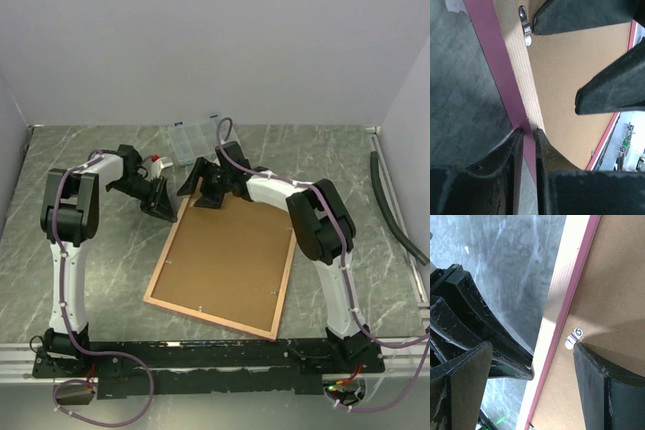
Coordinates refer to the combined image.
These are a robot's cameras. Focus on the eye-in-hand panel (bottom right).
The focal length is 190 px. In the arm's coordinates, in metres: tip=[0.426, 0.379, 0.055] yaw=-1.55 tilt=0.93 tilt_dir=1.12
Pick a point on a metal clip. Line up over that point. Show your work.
Metal clip: pixel (573, 337)
Going straight down, the gripper lands at: (551, 337)
Gap right in the image ≈ 0.014 m
Gap up in the image ≈ 0.003 m
Image right, in the arm's axes = (cos(yaw), sin(yaw)) = (cos(-1.55), sin(-1.55)) = (0.021, -1.000)
Image up, in the arm's axes = (-sin(yaw), cos(yaw)) = (1.000, 0.021)
Move = gap right × image right + gap up × image up = 0.014 × (0.021, -1.000) + 0.003 × (1.000, 0.021) = (0.003, -0.014) m
Goal = tip + move = (0.426, 0.379) + (0.003, -0.014) = (0.429, 0.365) m
Distance to move = √(0.003² + (-0.014)²) = 0.014 m
Lined up to begin with (within 0.02 m)? 0.014 < 0.02, so yes
